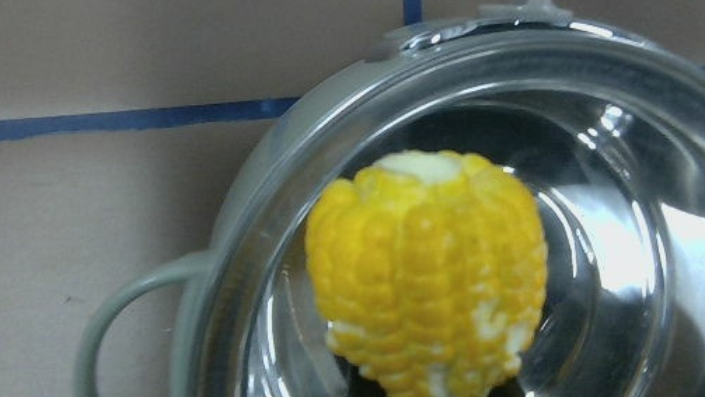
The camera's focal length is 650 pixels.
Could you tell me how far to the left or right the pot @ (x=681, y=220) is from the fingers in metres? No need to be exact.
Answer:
Right 0.12 metres.
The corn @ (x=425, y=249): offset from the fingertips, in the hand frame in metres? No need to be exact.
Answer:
Left 0.00 metres, up 0.04 metres and back 0.04 metres.
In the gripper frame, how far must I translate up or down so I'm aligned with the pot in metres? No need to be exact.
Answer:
Up 0.01 metres.
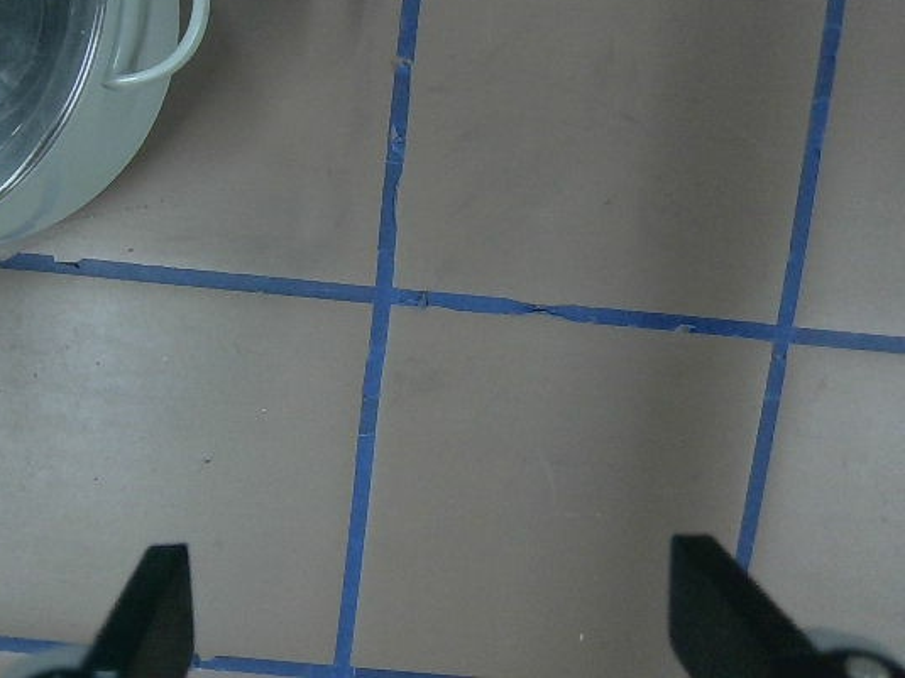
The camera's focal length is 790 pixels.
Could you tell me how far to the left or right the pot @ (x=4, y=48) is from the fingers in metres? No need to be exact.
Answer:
Left 0.19 metres.
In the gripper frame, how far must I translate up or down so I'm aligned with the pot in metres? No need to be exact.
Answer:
Up 0.14 metres.
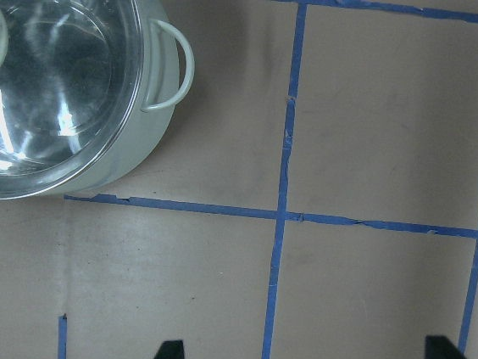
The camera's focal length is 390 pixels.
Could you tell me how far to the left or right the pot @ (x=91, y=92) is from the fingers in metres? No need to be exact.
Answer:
Left 0.19 metres.
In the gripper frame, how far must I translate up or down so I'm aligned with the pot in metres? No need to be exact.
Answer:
Up 0.14 metres.
